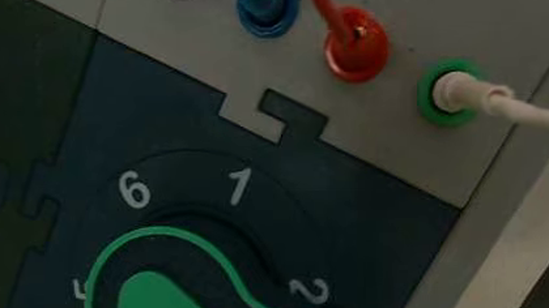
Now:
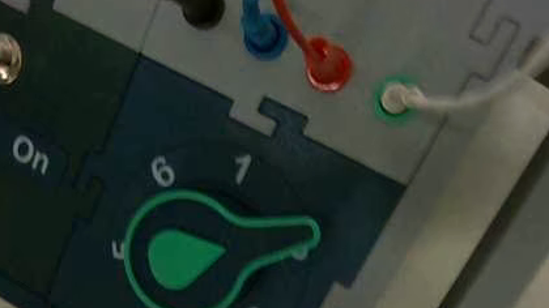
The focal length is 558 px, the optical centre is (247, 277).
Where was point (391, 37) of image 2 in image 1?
[445, 2]
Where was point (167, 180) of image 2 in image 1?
[141, 201]
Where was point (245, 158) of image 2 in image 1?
[242, 172]
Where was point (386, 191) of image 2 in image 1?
[434, 216]
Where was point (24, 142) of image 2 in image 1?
out of view
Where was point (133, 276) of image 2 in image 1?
out of view
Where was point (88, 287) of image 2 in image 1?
out of view
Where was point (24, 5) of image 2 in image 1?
out of view
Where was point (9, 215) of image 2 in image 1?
out of view
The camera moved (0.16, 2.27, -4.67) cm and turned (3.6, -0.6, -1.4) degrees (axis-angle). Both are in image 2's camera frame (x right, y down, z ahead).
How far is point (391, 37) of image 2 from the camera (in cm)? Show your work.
Match in image 1: (445, 2)
Lens distortion: small
Corrected for the turn = (445, 2) rotated by (-3.6, 0.6, 1.4) degrees = (452, 48)
Shift in x = 452 - 391 = 61 px
Pixels from centre = 452 - 247 = 205 px
Depth = (focal length × move right - pixels from centre × move ahead) / shift = (558 × 0.16 - 205 × (-4.67)) / 61 = (89.28 - (-957.35)) / 61 = 1046.63 / 61 = 17.2 cm
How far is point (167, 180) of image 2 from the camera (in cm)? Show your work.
Match in image 1: (141, 201)
Lens distortion: small
Corrected for the turn = (141, 201) rotated by (-3.6, 0.6, 1.4) degrees = (149, 234)
Shift in y = 234 - 180 = 54 px
Pixels from centre = 234 - 277 = -43 px
Depth = (focal length × move down - pixels from centre × move ahead) / shift = (558 × 2.27 - (-43) × (-4.67)) / 54 = (1266.66 - 200.81) / 54 = 1065.85 / 54 = 19.7 cm
